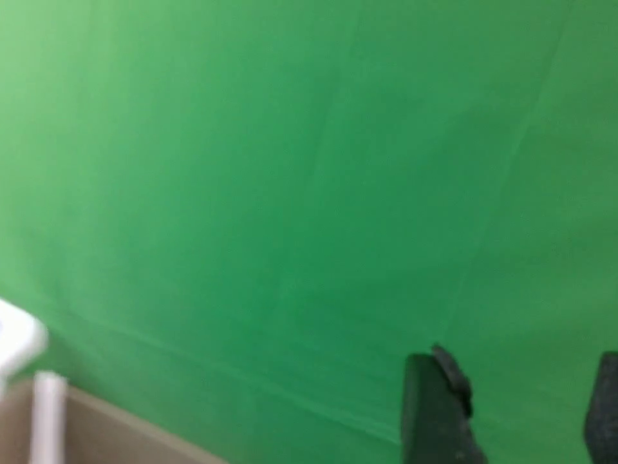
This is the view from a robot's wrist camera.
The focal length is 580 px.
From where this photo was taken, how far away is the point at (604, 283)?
0.402m.

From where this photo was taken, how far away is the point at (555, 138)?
0.380m.

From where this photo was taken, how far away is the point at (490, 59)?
0.378m.

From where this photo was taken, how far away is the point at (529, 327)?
0.428m.

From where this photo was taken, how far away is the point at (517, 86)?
0.377m.

